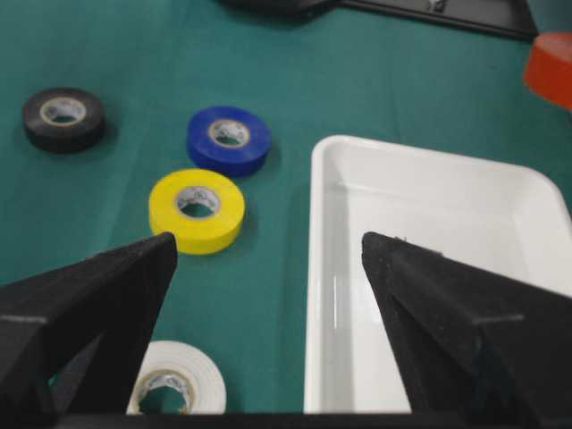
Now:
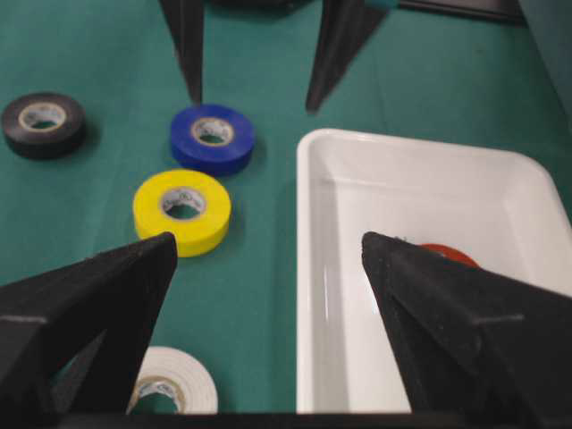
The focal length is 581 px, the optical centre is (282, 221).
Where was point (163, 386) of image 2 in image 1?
[172, 380]
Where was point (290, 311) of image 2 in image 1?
[299, 312]
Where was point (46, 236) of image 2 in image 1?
[62, 228]
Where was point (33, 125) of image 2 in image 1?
[54, 119]
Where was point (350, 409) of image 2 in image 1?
[355, 410]
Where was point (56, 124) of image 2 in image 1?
[76, 119]
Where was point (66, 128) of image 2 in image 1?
[86, 123]
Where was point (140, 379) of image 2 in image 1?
[150, 372]
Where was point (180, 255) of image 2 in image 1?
[193, 252]
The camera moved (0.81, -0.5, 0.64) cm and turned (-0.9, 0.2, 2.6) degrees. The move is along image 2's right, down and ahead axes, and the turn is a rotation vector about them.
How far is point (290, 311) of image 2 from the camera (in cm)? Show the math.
Same point in image 1: (299, 312)
Lens distortion: small
With the camera's turn undone = (299, 312) rotated by (0.9, -0.2, -2.6) degrees = (301, 302)
Parallax in x = 301 - 290 = 11 px
Pixels from centre = 301 - 282 = 19 px
Depth = (focal length * move right - pixels from centre * move ahead) / parallax = (581 * 0.81 - 19 * 0.64) / 11 = (470.61 - 12.16) / 11 = 458.45 / 11 = 41.7 cm
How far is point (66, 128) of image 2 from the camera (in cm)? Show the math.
Same point in image 1: (86, 123)
Lens distortion: small
With the camera's turn undone = (86, 123) rotated by (0.9, -0.2, -2.6) degrees = (79, 123)
Parallax in x = 79 - 66 = 13 px
Pixels from centre = 79 - 282 = -203 px
Depth = (focal length * move right - pixels from centre * move ahead) / parallax = (581 * 0.81 - (-203) * 0.64) / 13 = (470.61 - (-129.92)) / 13 = 600.53 / 13 = 46.2 cm
